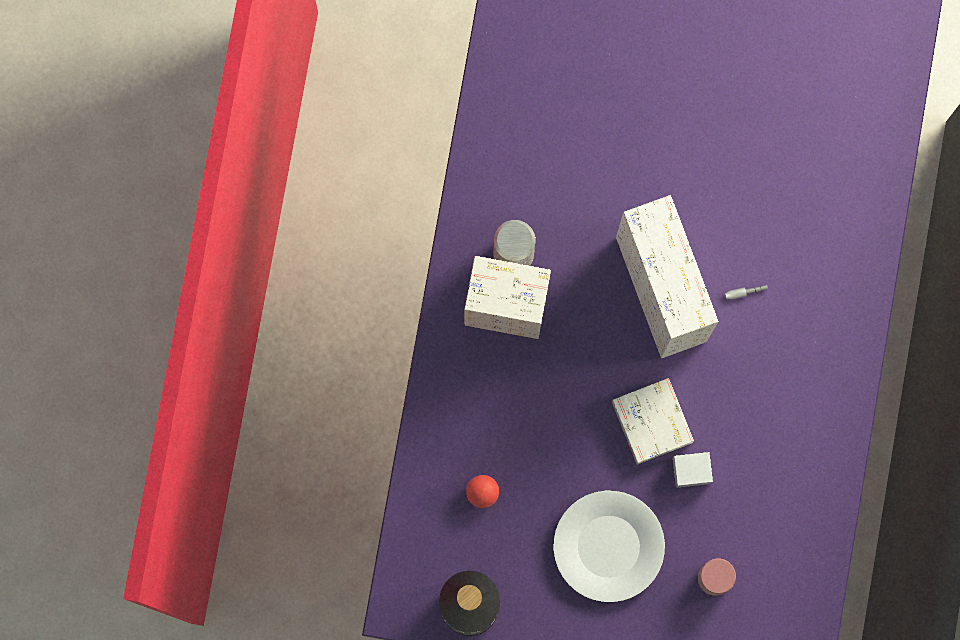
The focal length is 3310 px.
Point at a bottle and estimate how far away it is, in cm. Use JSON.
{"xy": [469, 603], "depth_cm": 400.5}
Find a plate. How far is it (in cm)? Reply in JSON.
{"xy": [609, 546], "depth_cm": 431.0}
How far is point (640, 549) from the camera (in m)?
4.31
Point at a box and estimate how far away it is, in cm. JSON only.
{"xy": [666, 276], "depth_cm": 413.6}
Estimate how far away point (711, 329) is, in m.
4.20
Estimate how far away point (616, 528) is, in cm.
431.3
